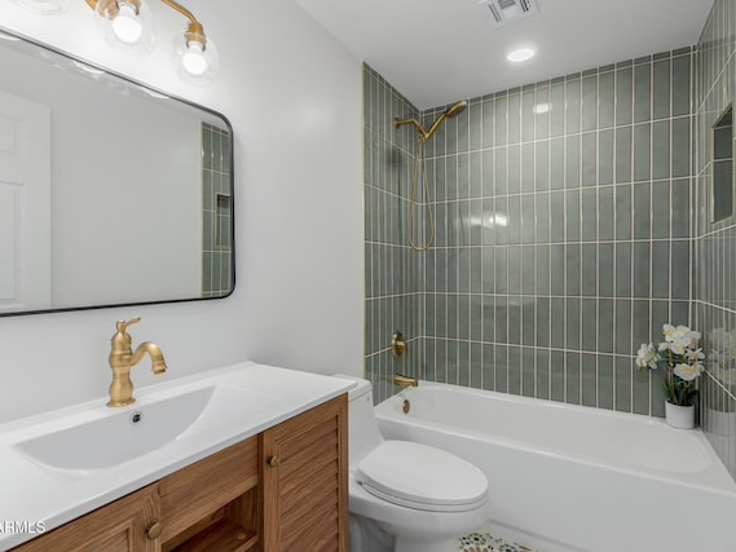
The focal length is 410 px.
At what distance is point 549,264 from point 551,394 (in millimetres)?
798

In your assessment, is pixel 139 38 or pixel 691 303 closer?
pixel 139 38

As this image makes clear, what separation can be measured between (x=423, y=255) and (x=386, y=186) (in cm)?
64

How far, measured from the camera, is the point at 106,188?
1.12 metres

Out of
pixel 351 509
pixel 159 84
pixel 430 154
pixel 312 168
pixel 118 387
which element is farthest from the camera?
pixel 430 154

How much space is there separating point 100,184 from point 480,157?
7.28ft

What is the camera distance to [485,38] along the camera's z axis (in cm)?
203

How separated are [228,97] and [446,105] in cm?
180

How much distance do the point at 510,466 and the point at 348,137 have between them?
1.79 metres

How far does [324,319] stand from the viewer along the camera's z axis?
195 centimetres

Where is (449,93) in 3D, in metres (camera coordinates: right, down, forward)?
(0.53, -1.19, 2.66)

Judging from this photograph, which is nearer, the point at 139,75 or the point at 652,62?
the point at 139,75

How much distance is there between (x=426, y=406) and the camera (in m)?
2.69

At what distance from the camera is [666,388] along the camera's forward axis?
6.95 feet

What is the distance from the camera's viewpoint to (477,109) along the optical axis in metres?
2.69

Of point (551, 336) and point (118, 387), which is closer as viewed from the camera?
point (118, 387)

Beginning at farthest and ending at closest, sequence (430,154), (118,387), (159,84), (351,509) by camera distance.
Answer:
1. (430,154)
2. (351,509)
3. (159,84)
4. (118,387)

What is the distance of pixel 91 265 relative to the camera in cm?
108

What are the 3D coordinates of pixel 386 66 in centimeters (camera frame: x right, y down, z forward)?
(10, -120, 233)

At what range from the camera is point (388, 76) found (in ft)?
8.06

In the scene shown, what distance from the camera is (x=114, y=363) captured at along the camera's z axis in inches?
40.8

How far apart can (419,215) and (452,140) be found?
0.55m

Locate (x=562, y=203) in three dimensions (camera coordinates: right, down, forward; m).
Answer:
(1.16, -0.43, 2.43)
